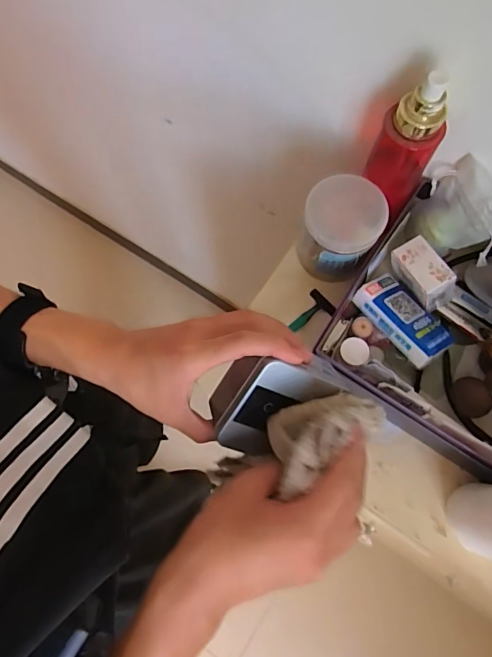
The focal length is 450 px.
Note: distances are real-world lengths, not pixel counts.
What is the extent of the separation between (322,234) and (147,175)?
0.947 metres

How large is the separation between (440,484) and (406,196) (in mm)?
308

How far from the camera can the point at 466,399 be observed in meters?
0.484

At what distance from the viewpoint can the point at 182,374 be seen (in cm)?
33.0

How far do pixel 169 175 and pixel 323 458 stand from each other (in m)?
1.130

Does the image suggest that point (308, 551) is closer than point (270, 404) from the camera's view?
Yes

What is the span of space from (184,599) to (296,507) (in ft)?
0.285

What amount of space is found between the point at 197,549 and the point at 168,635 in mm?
49

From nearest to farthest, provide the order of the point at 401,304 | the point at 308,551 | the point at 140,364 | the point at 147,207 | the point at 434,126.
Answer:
the point at 308,551, the point at 140,364, the point at 434,126, the point at 401,304, the point at 147,207

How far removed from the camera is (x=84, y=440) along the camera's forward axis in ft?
1.221

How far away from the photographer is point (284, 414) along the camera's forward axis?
33.6 centimetres

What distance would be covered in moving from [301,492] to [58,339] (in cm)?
21.2

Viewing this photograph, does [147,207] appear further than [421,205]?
Yes

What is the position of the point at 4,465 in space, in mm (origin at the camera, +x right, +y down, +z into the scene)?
(-166, 94, 309)

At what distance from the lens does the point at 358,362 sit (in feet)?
1.522

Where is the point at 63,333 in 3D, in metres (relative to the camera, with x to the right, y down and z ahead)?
(-0.145, 0.004, 0.351)

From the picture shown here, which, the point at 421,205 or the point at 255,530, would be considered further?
the point at 421,205

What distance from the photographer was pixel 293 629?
1.358 metres

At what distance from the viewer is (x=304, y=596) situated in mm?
1424

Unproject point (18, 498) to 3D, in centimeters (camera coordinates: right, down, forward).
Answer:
(-15.3, 11.4, 30.5)

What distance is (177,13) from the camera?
623 millimetres

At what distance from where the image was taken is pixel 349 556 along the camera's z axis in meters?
1.481

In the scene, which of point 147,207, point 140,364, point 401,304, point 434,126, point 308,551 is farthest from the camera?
point 147,207
